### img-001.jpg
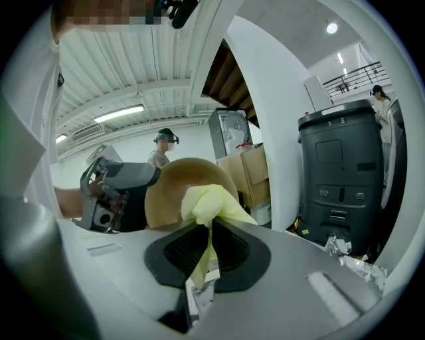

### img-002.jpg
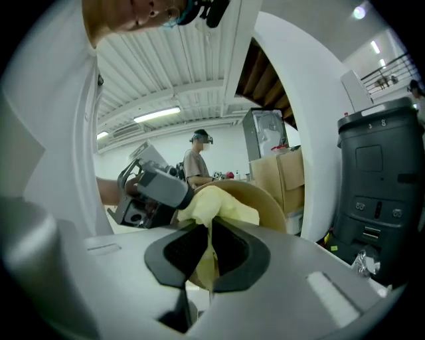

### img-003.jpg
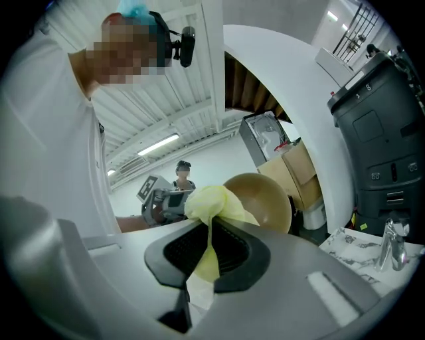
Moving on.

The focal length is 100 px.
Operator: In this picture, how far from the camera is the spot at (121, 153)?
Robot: 2.14 m
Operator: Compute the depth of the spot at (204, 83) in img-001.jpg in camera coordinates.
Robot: 1.76 m
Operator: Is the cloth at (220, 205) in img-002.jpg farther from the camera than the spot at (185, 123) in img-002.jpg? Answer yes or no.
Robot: No
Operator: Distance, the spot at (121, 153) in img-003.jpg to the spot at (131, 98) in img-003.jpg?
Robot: 1.61 m
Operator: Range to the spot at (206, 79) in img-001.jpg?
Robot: 1.67 m
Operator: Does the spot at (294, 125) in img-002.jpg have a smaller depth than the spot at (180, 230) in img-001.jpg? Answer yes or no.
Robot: No
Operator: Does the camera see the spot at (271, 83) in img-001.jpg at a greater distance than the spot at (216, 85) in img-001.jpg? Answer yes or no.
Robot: No
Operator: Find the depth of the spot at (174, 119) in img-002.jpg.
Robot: 3.02 m
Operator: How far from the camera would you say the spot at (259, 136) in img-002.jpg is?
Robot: 1.36 m
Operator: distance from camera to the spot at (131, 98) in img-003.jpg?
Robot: 1.21 m
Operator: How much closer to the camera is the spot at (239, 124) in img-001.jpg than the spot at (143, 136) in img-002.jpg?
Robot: 1.45 m
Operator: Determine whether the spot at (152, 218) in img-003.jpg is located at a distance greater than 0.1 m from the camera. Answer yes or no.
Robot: Yes
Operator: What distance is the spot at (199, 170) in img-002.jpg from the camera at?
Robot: 1.07 m
